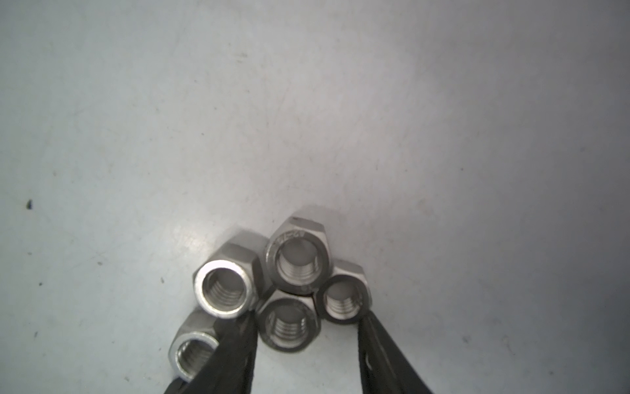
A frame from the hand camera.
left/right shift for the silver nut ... left: 1 cm
